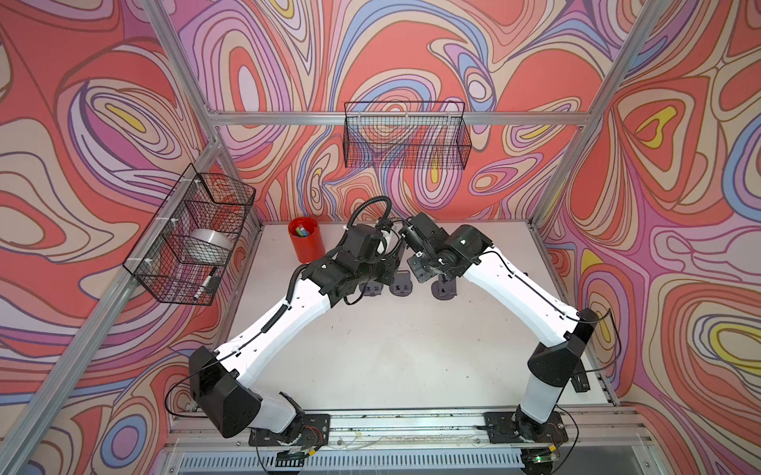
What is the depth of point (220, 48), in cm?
77.7
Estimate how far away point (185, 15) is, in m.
0.722
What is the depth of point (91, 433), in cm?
55.1
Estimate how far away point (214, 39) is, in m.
0.763
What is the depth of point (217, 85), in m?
0.848
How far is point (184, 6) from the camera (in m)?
0.712
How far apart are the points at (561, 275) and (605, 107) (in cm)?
57.1
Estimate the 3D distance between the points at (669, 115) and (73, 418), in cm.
137.6
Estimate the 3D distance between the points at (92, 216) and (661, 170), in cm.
123.5
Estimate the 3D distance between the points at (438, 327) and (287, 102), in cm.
84.8
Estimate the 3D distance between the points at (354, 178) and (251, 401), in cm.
85.3
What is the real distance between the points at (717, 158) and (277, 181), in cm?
119.6
